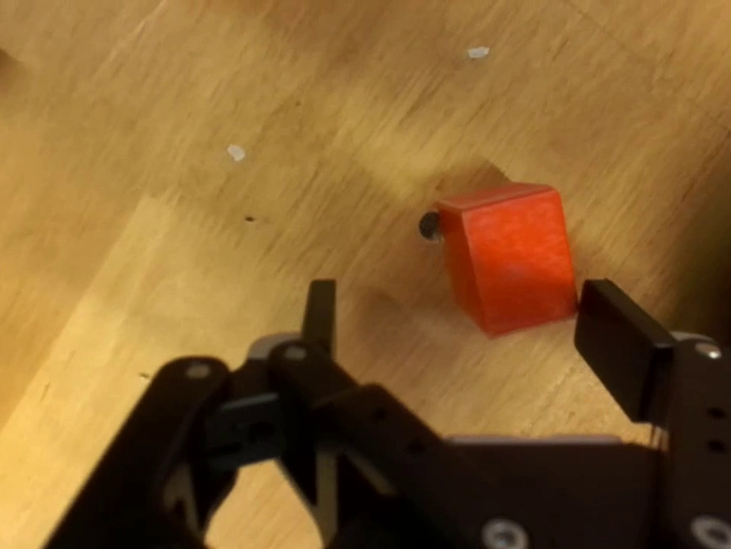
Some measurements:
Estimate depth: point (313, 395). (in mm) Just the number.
101
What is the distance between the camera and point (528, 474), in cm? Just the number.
8.7
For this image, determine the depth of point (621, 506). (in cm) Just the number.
8.1
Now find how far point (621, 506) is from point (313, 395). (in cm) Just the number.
5.2
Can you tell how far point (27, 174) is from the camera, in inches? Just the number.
7.0
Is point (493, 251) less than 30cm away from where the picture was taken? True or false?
True.
